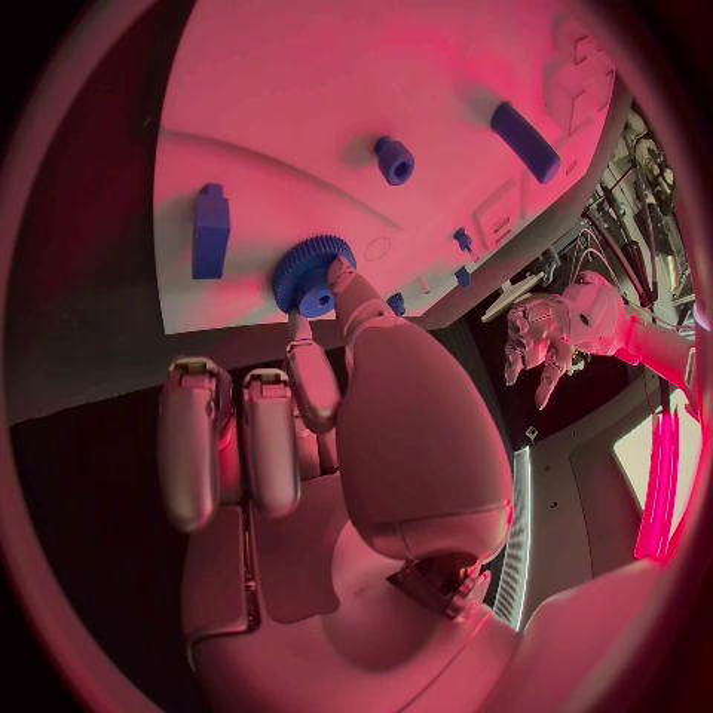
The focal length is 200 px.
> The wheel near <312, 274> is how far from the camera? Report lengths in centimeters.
About 11.5 centimeters from the camera.
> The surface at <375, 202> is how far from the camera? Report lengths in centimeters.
About 9.1 centimeters from the camera.
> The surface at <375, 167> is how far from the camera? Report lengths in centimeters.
About 7.2 centimeters from the camera.
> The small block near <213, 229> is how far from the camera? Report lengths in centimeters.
About 5.1 centimeters from the camera.
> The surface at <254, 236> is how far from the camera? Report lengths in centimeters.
About 8.8 centimeters from the camera.
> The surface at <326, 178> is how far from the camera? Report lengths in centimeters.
About 7.0 centimeters from the camera.
